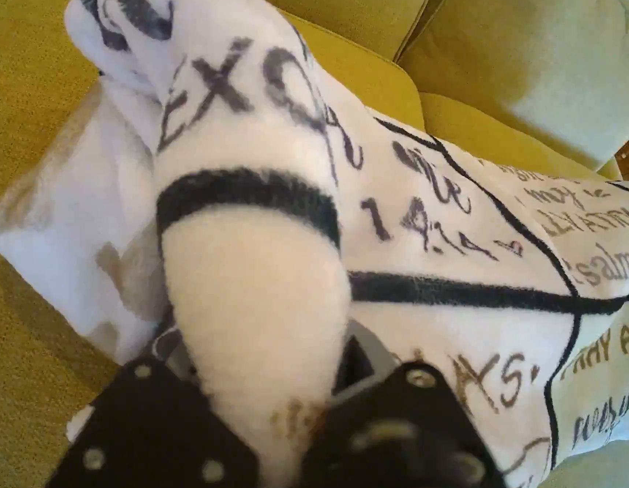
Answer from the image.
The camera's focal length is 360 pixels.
> Give the depth of the spot at 488,122 relative to the camera. (in inches) No need to be exact. Leave out the unit.
19
> Please tell me whether the spot at 193,215 or the spot at 96,209 is farther from the camera.
spot at 96,209
> Say the depth of the spot at 489,433. (in inches) No need to be exact. Leave out the unit.
7
> Between the spot at 479,49 and the spot at 392,9, which is further from where the shot was taken?
spot at 479,49
